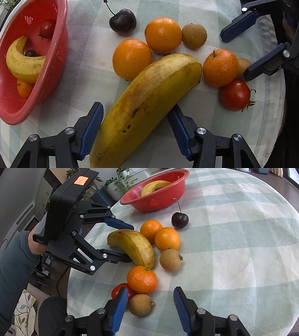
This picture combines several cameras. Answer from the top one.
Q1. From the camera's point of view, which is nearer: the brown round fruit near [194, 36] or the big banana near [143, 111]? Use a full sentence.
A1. Of the two, the brown round fruit near [194, 36] and the big banana near [143, 111], the one nearest the camera is the big banana.

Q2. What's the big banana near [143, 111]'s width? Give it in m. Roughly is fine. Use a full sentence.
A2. Width-wise, the big banana near [143, 111] comes in at 0.04 m.

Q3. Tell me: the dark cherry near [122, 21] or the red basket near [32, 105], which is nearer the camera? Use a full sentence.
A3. In the comparison between the dark cherry near [122, 21] and the red basket near [32, 105], the closer to the camera is the red basket.

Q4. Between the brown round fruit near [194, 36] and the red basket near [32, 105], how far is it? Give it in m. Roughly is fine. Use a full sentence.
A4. A string stretched from the red basket near [32, 105] to the brown round fruit near [194, 36] would measure 0.17 m.

